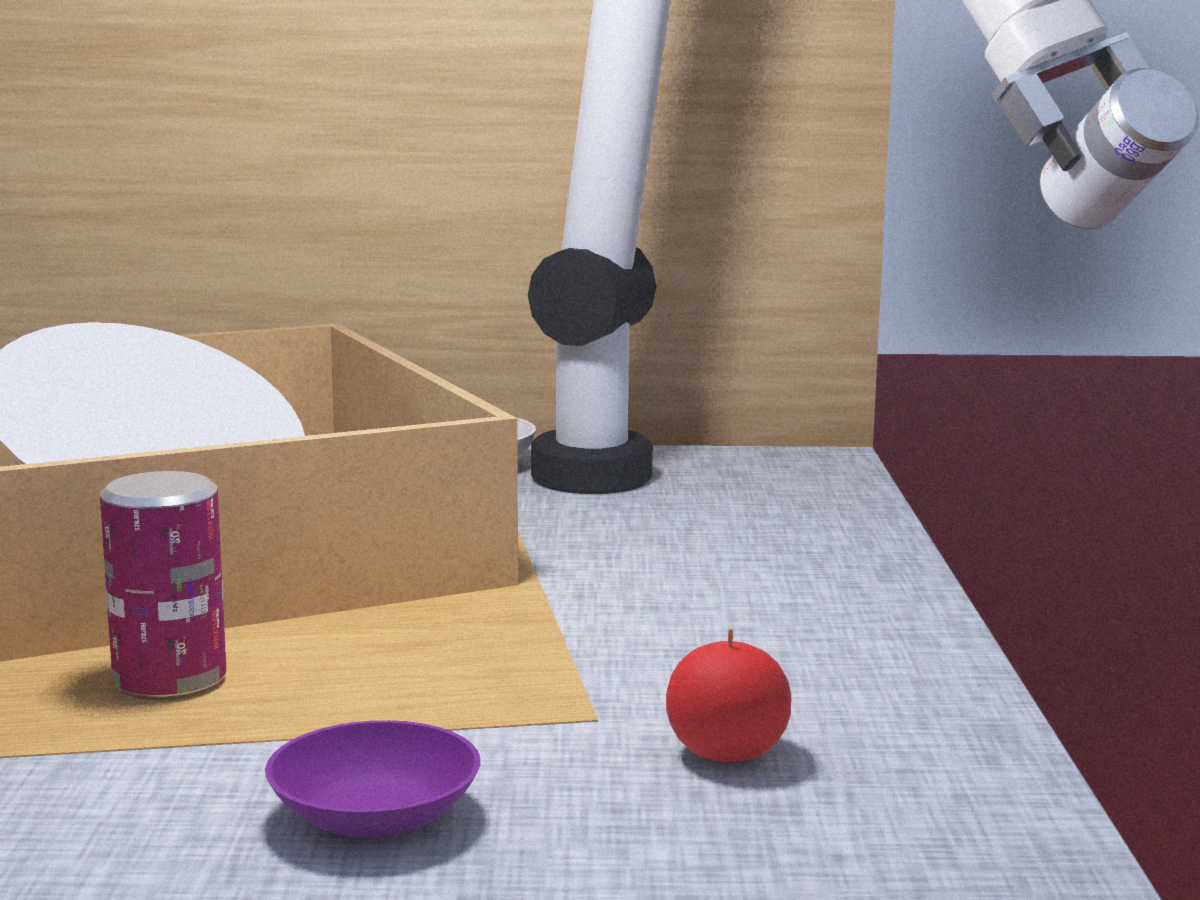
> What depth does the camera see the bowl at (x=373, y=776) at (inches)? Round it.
34 inches
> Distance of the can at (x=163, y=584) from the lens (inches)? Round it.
38 inches
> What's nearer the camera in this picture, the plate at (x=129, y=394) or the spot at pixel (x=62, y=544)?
the spot at pixel (x=62, y=544)
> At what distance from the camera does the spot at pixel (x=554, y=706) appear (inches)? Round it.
38 inches
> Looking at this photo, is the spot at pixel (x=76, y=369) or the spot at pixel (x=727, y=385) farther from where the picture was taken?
the spot at pixel (x=727, y=385)
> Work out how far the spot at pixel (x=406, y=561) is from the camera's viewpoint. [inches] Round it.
45 inches
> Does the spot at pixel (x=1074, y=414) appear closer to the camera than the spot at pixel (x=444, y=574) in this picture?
no
